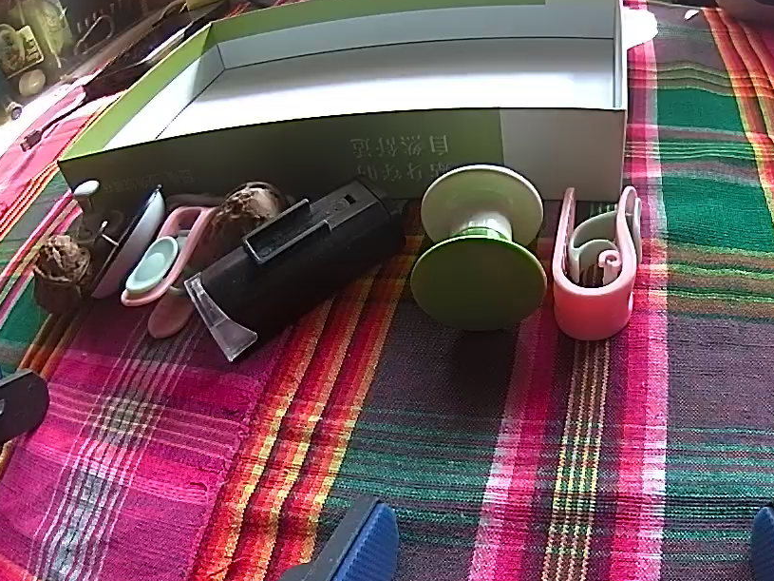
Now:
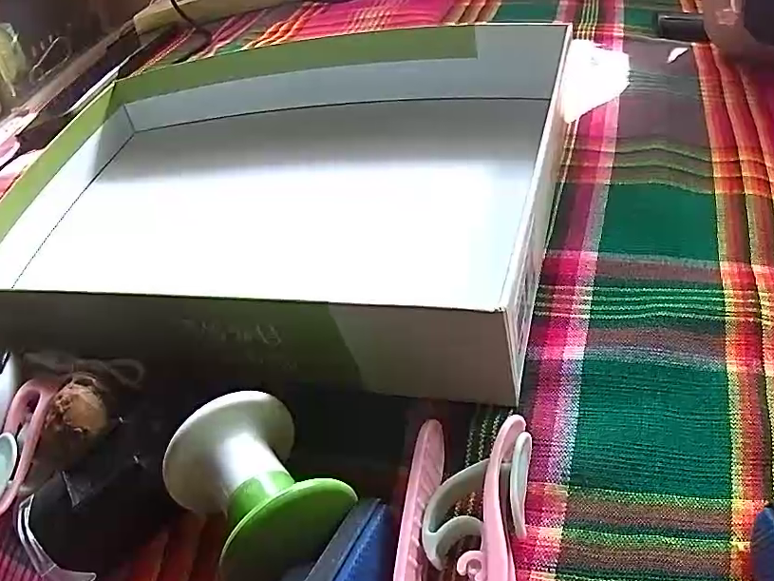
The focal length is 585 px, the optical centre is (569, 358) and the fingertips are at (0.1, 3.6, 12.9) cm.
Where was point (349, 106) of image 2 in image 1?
[432, 42]
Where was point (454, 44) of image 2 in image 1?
out of view
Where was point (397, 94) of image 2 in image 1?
[475, 33]
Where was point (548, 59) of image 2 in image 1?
[608, 3]
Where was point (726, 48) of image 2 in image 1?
[730, 11]
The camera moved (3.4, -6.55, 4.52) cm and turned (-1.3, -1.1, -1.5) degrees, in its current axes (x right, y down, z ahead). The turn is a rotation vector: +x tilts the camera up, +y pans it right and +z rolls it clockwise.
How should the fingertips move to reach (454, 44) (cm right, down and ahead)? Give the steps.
In image 1: out of view, so can't triangulate
Depth ≈ 20.4 cm
Right of the camera ≈ -4.6 cm
Down from the camera ≈ -12.4 cm
Offset = (right, down, depth) - fingertips = (-4.6, -12.4, 20.4) - (0.1, 3.6, 12.9) = (-4.7, -16.0, 7.5) cm
Would closing now pinch that exact spot? no
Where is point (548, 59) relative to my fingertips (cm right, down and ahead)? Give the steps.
In image 1: (608, 3)
Lens distortion: too large to triangulate
Depth ≈ 20.7 cm
Right of the camera ≈ -0.8 cm
Down from the camera ≈ -11.6 cm
Offset = (right, down, depth) - fingertips = (-0.8, -11.6, 20.7) - (0.1, 3.6, 12.9) = (-0.9, -15.2, 7.8) cm
Would closing now pinch that exact spot? no
